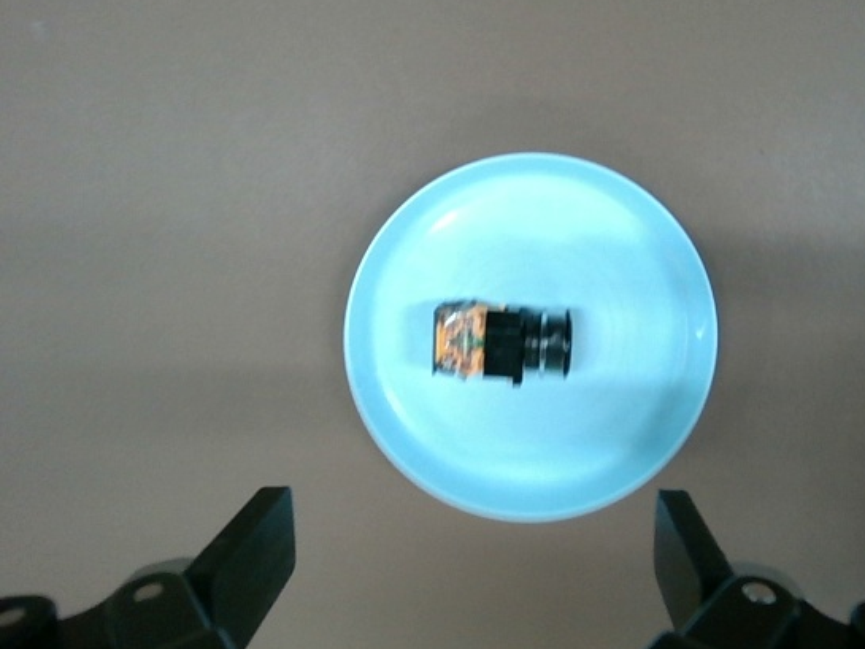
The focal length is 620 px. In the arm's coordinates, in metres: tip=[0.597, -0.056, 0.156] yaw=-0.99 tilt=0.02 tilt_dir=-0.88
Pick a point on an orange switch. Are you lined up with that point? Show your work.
Orange switch: at (503, 343)
Going straight down, the gripper lands at: (488, 383)
Offset right in the picture ≈ 0.009 m
Offset up in the picture ≈ 0.026 m
Picture right, in the arm's axes = (cos(yaw), sin(yaw)) = (cos(-0.99), sin(-0.99)) = (0.549, -0.836)
Picture up, in the arm's axes = (-sin(yaw), cos(yaw)) = (0.836, 0.549)
Move = offset right · picture right + offset up · picture up = 0.009 · (0.549, -0.836) + 0.026 · (0.836, 0.549) = (0.027, 0.007) m
Goal = tip + move = (0.597, -0.056) + (0.027, 0.007) = (0.624, -0.049) m
Distance to move = √(0.027² + 0.007²) = 0.028 m
Lined up (within 0.02 m)? 0.028 ≥ 0.02, so no
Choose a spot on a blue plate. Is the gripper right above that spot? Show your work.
Blue plate: at (635, 429)
Going straight down, the gripper lands at: (488, 383)
Offset right in the picture ≈ 0.077 m
Offset up in the picture ≈ -0.025 m
Picture right, in the arm's axes = (cos(yaw), sin(yaw)) = (cos(-0.99), sin(-0.99)) = (0.549, -0.836)
Picture up, in the arm's axes = (-sin(yaw), cos(yaw)) = (0.836, 0.549)
Move = offset right · picture right + offset up · picture up = 0.077 · (0.549, -0.836) + (-0.025) · (0.836, 0.549) = (0.021, -0.078) m
Goal = tip + move = (0.597, -0.056) + (0.021, -0.078) = (0.618, -0.134) m
Distance to move = √(0.021² + (-0.078)²) = 0.081 m
Lined up (within 0.02 m)? 0.081 ≥ 0.02, so no
